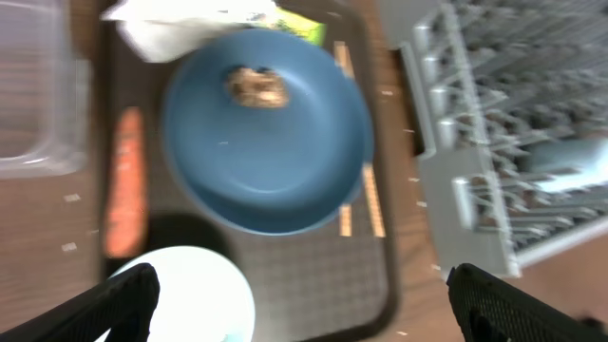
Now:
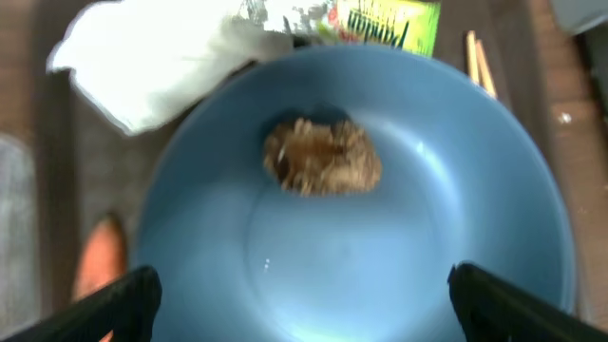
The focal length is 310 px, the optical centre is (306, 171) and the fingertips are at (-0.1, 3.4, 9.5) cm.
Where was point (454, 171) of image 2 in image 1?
[323, 103]
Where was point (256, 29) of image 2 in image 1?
[224, 20]
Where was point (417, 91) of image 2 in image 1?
[307, 60]
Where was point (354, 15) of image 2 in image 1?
[281, 21]
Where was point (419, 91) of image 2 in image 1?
[308, 60]
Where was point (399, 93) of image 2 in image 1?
[298, 61]
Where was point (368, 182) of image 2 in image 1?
[281, 100]
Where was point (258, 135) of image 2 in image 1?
[223, 72]
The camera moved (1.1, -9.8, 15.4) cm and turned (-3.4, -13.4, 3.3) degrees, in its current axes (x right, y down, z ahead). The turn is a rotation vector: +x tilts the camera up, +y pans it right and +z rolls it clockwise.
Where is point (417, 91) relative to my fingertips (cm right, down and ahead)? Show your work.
Same point in image 1: (307, 60)
Lens distortion: small
Without the rotation = (307, 60) rotated by (3.4, 13.4, -3.3) degrees = (374, 33)
Shift in y = 33 - 91 = -58 px
Pixels from centre = 33 - 171 = -138 px
Depth = (focal length × move down - pixels from centre × move ahead) / shift = (310 × (-9.8) - (-138) × 15.4) / (-58) = (-3038 - (-2125.2)) / (-58) = -912.8 / (-58) = 15.7 cm
Right of the camera = (x - centre x) × depth / focal length = (417 - 306) × 15.7 / 310 = 5.6 cm
Down from the camera = (y - centre y) × depth / focal length = (91 - 171) × 15.7 / 310 = -4.1 cm
Offset = (right, down, depth) - fingertips = (5.6, -4.1, 15.7) - (-0.1, 3.4, 9.5) = (5.7, -7.5, 6.2) cm
Between the fingers? no
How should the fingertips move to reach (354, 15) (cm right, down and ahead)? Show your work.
Same point in image 1: (281, 21)
Lens distortion: small
Without the rotation = (281, 21) rotated by (3.4, 13.4, -3.3) degrees = (345, -4)
Shift in y = -4 - 15 = -19 px
Pixels from centre = -4 - 171 = -175 px
Depth = (focal length × move down - pixels from centre × move ahead) / shift = (310 × (-9.8) - (-175) × 15.4) / (-19) = (-3038 - (-2695)) / (-19) = -343 / (-19) = 18.1 cm
Right of the camera = (x - centre x) × depth / focal length = (354 - 306) × 18.1 / 310 = 2.8 cm
Down from the camera = (y - centre y) × depth / focal length = (15 - 171) × 18.1 / 310 = -9.1 cm
Offset = (right, down, depth) - fingertips = (2.8, -9.1, 18.1) - (-0.1, 3.4, 9.5) = (2.9, -12.5, 8.6) cm
Between the fingers? no
